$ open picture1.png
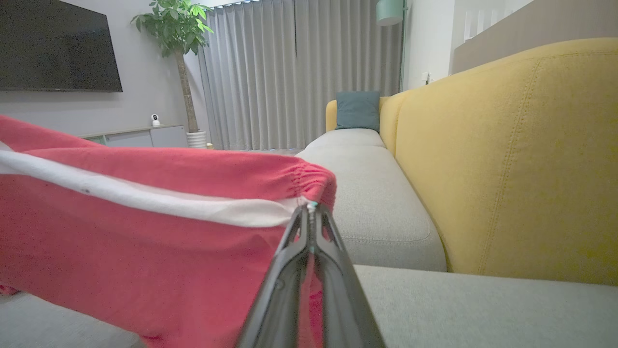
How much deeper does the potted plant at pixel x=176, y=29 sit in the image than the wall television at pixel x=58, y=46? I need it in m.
0.89 m
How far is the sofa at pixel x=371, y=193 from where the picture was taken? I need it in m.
0.65 m
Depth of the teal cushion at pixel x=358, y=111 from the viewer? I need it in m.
2.52 m
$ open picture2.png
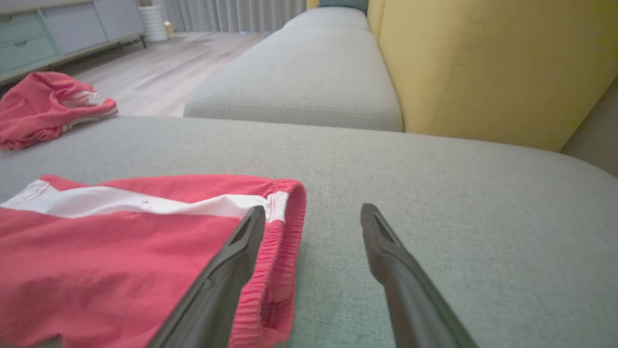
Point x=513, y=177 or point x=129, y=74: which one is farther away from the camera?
point x=129, y=74
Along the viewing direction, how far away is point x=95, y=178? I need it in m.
0.28 m
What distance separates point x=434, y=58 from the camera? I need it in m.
0.46 m
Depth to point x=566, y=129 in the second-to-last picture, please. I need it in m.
0.31 m
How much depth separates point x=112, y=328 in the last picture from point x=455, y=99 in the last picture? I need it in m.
0.29 m
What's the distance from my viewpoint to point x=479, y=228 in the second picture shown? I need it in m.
0.22 m
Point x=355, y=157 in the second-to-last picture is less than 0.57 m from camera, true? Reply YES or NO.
NO
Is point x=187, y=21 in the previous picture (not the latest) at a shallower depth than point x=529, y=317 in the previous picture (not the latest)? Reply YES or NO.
NO
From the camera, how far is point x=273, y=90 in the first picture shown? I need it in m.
3.58 m
